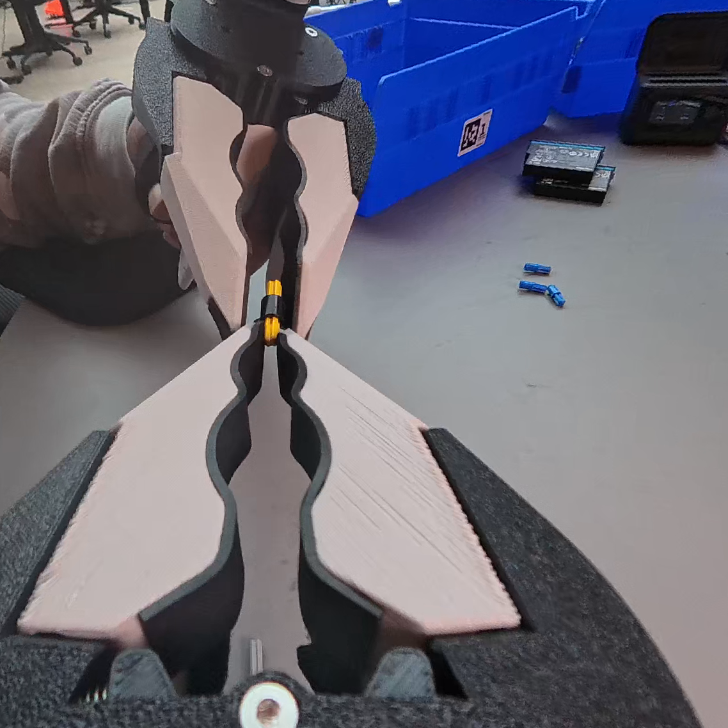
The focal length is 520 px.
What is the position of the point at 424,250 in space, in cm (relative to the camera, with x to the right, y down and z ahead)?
(3.7, -8.1, 39.0)

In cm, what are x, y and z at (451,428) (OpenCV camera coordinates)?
(3.9, 3.2, 26.3)

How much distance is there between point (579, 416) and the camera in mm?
272

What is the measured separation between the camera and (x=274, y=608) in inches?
7.49

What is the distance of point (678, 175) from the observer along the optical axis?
479 millimetres

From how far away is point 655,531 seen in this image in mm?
227

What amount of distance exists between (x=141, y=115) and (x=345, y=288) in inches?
7.81

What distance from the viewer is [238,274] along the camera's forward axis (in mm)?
150

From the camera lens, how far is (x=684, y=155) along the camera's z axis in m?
0.51

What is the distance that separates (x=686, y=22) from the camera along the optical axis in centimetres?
50.7

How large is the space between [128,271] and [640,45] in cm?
51.1

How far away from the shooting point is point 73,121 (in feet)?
0.94

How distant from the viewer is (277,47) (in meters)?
0.21

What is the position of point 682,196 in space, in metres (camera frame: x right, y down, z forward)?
(0.234, -0.126, 0.452)

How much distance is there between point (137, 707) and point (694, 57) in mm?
638

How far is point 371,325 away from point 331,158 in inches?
5.56
